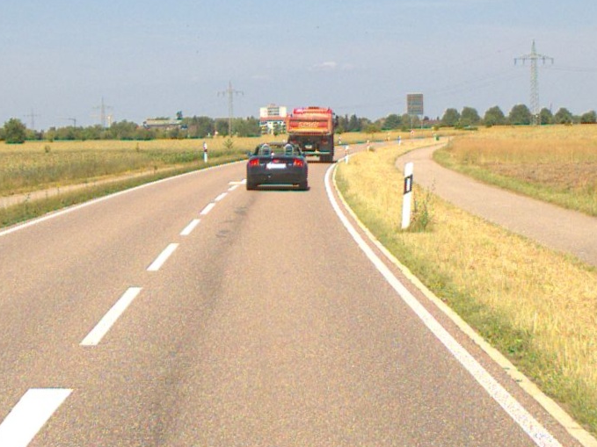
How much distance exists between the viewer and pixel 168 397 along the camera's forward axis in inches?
333

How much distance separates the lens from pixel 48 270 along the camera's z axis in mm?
16225

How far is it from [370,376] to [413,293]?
16.6 feet

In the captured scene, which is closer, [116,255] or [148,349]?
[148,349]

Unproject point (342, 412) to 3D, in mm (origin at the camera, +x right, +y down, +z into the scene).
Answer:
(241, 999, 7978)

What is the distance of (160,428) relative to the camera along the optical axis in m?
7.49

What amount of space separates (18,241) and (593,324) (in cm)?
1149

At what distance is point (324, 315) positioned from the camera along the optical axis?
40.4 feet

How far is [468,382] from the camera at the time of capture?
9.02 metres

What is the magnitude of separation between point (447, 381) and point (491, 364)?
30.6 inches

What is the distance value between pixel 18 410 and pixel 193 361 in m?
2.00

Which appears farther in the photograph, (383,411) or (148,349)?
(148,349)

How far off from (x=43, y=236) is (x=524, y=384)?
13737 mm

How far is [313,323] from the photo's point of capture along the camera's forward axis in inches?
463

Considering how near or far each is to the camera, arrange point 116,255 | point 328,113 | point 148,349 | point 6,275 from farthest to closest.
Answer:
1. point 328,113
2. point 116,255
3. point 6,275
4. point 148,349

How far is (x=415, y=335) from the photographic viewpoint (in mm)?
11072

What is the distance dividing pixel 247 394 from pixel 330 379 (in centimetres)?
71

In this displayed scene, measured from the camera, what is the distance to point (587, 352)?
32.6ft

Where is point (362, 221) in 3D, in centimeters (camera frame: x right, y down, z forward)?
(118, -4, 2607)

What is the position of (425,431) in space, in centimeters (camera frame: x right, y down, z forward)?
(67, 104, 752)

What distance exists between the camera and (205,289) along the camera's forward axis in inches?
563

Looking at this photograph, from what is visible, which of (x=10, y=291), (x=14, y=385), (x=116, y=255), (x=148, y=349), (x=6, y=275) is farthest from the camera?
(x=116, y=255)
